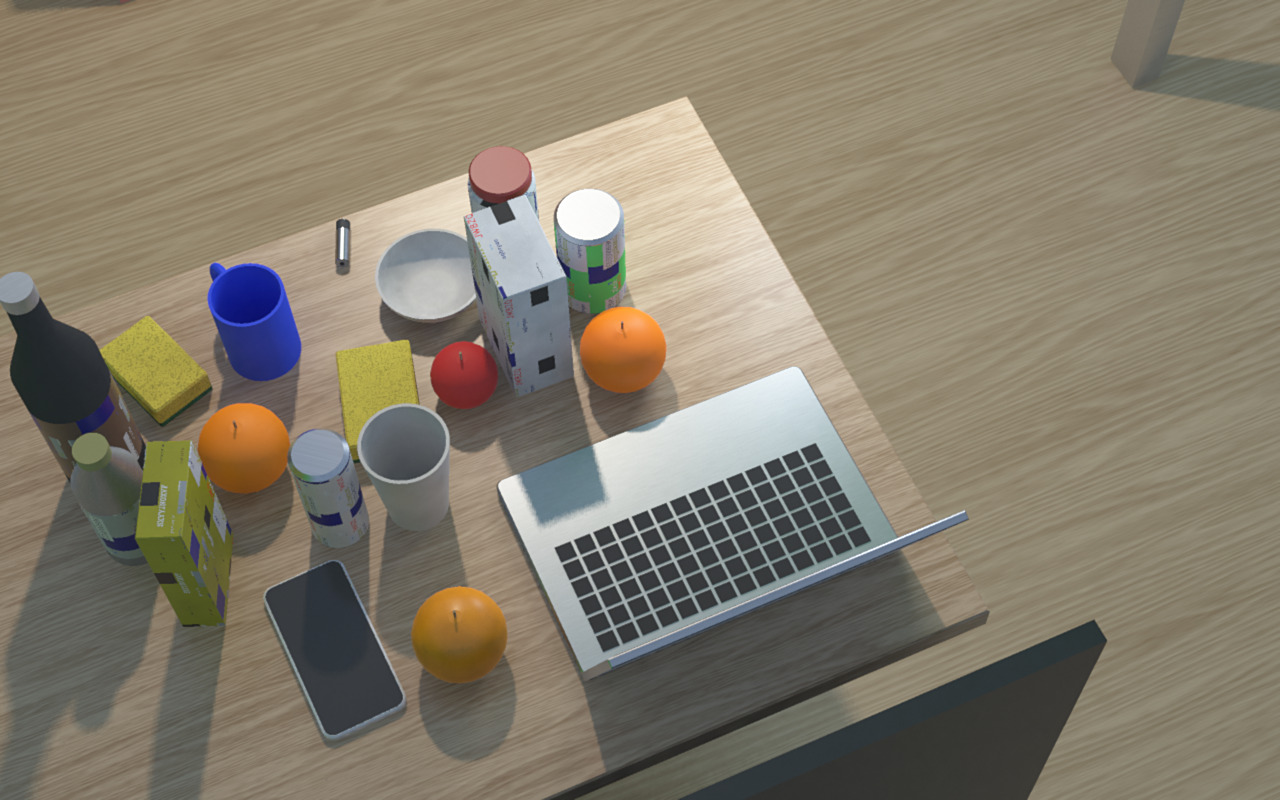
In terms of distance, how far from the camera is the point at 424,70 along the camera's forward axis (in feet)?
9.367

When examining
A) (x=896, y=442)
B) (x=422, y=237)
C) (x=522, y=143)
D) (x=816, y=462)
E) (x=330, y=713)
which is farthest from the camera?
(x=522, y=143)

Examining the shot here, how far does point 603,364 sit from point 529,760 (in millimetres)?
370

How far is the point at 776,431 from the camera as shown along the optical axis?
173.6 centimetres

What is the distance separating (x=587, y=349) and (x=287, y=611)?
0.362 metres

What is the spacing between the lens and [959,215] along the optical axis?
106.36 inches

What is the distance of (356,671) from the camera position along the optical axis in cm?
162.2

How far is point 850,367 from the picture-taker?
8.433 feet

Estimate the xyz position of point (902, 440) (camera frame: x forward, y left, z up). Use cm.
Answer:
(251.0, -35.4, -5.5)

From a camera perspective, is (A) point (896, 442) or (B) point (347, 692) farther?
(A) point (896, 442)

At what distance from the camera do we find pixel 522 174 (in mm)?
1785

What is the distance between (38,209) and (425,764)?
1462 millimetres

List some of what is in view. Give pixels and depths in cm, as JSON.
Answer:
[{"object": "mug", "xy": [248, 303], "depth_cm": 178.8}, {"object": "box", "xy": [520, 295], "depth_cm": 163.4}]

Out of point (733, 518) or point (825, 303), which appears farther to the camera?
point (825, 303)

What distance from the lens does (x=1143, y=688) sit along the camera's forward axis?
232.3 centimetres

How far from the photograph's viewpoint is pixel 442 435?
1639 mm

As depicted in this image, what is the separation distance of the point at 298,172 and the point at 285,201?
5.5 centimetres

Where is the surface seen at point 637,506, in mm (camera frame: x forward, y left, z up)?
(1697, 2, -97)
